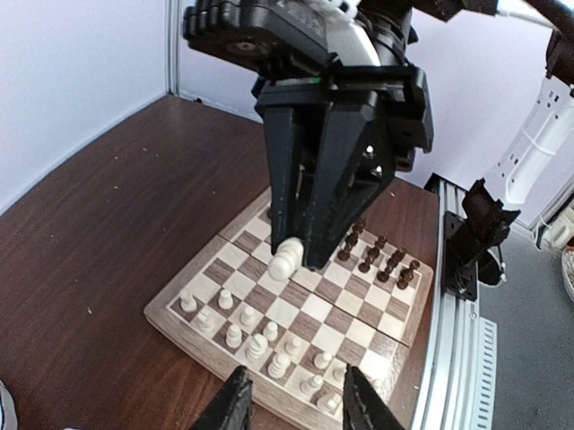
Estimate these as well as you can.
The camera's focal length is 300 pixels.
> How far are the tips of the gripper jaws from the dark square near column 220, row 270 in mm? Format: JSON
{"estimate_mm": 282}
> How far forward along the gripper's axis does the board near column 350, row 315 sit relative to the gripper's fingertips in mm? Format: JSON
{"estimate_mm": 211}
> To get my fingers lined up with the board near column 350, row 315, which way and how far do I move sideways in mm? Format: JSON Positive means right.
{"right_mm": 63}
